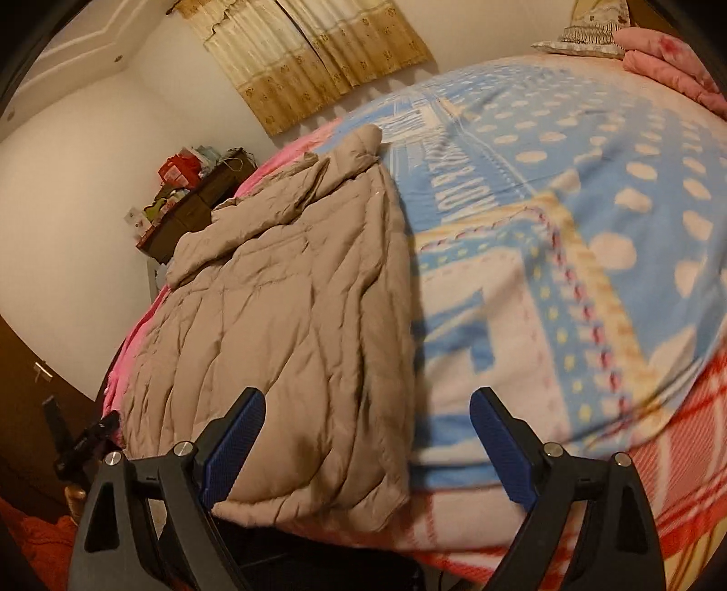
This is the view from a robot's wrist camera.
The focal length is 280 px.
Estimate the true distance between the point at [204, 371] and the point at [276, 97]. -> Best guess: 237.8 cm.
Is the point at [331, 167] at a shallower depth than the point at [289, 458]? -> no
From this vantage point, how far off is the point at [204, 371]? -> Roughly 21.9 cm.
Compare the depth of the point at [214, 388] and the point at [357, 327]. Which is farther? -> The point at [214, 388], I'd say.
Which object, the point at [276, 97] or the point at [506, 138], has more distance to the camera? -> It's the point at [276, 97].
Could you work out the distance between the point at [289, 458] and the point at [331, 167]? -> Approximately 35.9 cm.
